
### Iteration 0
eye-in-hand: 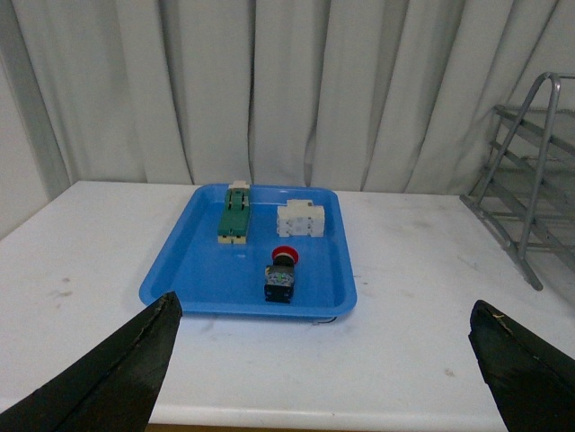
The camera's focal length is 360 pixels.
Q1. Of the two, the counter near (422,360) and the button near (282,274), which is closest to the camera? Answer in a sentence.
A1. Checking the counter near (422,360) against the button near (282,274), the one with less depth is the counter.

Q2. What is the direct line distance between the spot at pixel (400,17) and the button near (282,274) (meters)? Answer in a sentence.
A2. The vector from the spot at pixel (400,17) to the button near (282,274) has a length of 0.444 m.

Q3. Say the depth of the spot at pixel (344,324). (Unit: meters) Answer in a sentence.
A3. The spot at pixel (344,324) sits 0.433 m from the camera.

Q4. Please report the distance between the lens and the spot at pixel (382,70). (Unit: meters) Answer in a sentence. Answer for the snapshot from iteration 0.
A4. Looking through the camera, the spot at pixel (382,70) is about 0.606 m away.


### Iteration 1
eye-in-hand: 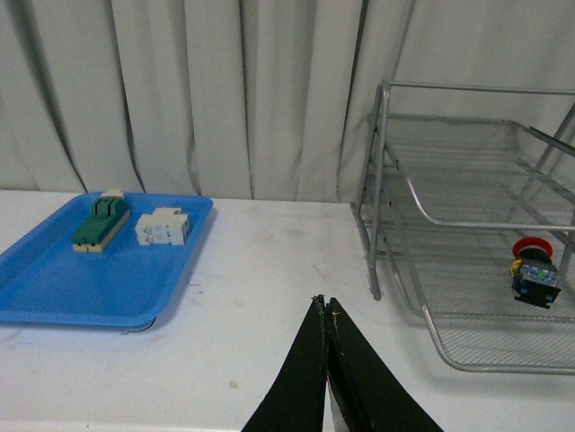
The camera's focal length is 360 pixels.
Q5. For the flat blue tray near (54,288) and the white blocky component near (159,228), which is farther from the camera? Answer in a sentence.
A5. For the flat blue tray near (54,288) versus the white blocky component near (159,228), the deeper object is the white blocky component.

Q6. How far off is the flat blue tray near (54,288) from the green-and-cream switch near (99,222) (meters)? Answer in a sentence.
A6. The vector from the green-and-cream switch near (99,222) to the flat blue tray near (54,288) has a length of 0.136 m.


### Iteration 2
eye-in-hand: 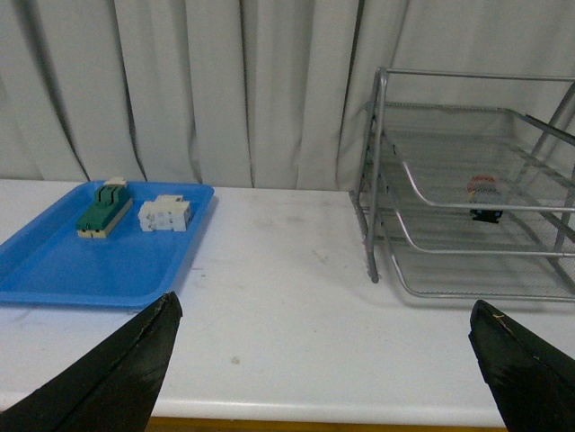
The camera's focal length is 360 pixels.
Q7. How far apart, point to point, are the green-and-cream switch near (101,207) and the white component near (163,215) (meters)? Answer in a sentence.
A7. The straight-line distance between the green-and-cream switch near (101,207) and the white component near (163,215) is 0.119 m.

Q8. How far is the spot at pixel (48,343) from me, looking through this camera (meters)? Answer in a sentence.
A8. The scene depth at the spot at pixel (48,343) is 0.403 m.

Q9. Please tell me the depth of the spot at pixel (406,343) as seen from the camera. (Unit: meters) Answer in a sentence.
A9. The z-distance from the camera to the spot at pixel (406,343) is 0.416 m.

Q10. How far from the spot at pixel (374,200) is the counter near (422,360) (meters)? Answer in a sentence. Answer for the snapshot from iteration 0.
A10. As the crow flies, the counter near (422,360) to the spot at pixel (374,200) is 0.375 m.

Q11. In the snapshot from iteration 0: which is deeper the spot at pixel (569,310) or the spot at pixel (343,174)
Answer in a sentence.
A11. Of the two, the spot at pixel (569,310) and the spot at pixel (343,174), the farther is the spot at pixel (343,174).

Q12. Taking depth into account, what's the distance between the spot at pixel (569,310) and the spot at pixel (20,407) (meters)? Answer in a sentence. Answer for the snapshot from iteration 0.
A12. distance from the spot at pixel (569,310) to the spot at pixel (20,407) is roughly 0.586 m

